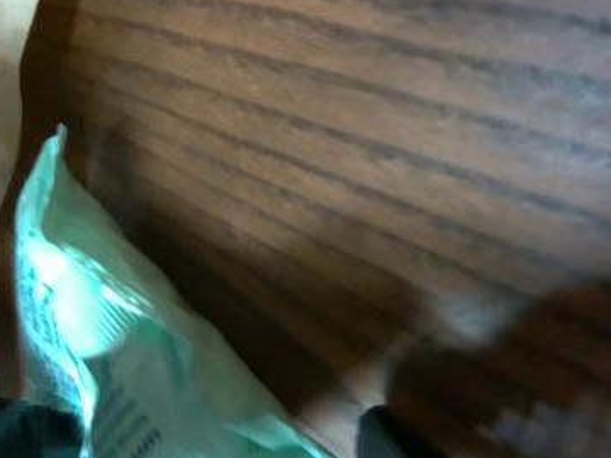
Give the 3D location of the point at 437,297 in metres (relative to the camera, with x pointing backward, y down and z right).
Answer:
(-0.088, 0.010, 0.019)

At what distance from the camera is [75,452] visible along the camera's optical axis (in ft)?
0.46

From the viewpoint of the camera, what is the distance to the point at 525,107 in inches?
2.90

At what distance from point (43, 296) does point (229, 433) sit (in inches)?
1.72

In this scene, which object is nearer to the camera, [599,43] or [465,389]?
[599,43]

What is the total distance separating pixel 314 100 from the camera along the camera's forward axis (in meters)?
0.09

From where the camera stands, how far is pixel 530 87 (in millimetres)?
73

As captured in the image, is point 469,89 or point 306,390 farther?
point 306,390

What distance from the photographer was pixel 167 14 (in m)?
0.10

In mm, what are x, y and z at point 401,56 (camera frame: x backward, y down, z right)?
(-80, -24, 13)

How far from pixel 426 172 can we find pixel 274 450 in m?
0.05

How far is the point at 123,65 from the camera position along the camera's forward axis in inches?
4.38

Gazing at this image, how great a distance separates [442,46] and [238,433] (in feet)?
0.21

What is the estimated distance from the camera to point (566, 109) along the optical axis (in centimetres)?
7.1

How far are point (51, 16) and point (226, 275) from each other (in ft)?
0.24

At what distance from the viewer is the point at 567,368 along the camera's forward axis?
8.1 cm

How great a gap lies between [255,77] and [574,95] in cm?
4.8

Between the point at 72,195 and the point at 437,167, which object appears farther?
the point at 72,195

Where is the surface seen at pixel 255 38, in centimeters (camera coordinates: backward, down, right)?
(-9.2, -3.2, -0.9)

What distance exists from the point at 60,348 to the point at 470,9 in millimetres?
90

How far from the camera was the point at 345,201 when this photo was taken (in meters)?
0.09
